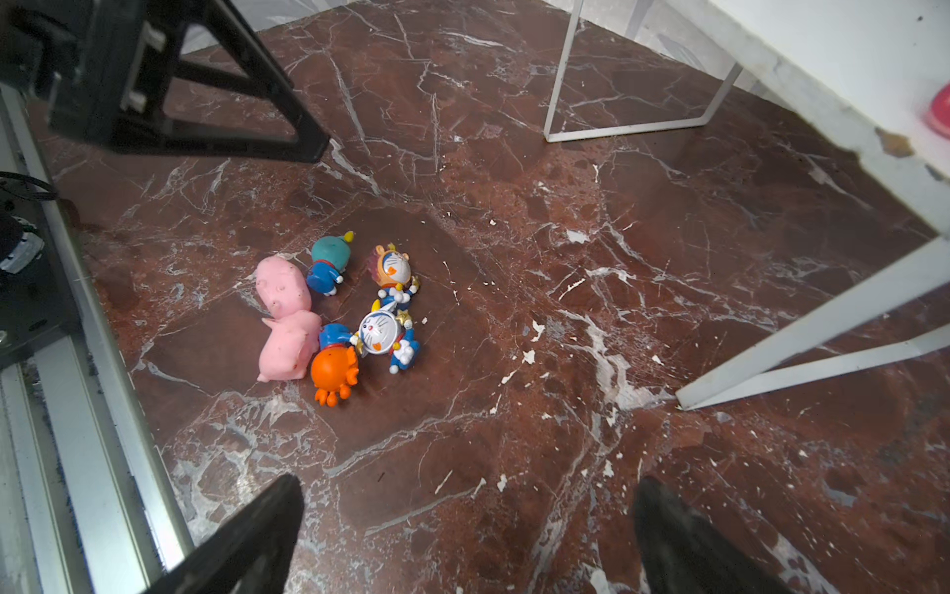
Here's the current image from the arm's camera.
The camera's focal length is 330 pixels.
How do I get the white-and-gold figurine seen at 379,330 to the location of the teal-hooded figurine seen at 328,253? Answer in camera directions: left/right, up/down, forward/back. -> 49mm to the left, 53mm up and 36mm forward.
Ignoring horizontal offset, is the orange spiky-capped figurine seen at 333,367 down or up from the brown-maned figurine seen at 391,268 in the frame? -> Down.
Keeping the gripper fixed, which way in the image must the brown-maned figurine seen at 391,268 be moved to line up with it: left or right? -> Right.
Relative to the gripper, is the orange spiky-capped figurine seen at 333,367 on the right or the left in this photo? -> Left.
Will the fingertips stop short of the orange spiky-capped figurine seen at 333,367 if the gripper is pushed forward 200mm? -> No.
